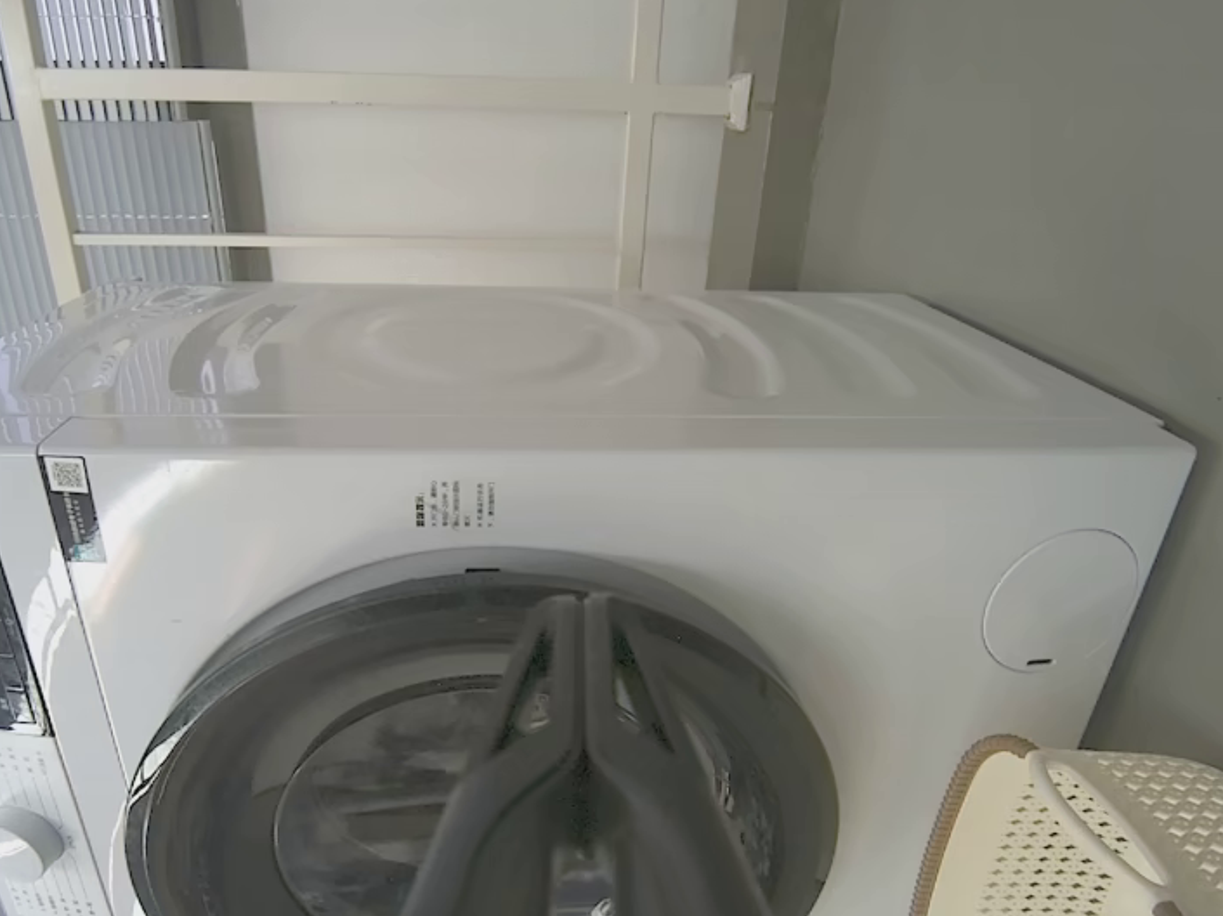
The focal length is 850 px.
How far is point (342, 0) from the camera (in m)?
1.094
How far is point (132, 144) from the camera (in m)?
1.159
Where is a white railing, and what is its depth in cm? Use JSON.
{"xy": [637, 98], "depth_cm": 112.1}
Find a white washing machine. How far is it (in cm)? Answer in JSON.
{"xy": [229, 509], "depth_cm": 44.8}
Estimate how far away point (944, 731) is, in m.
0.535
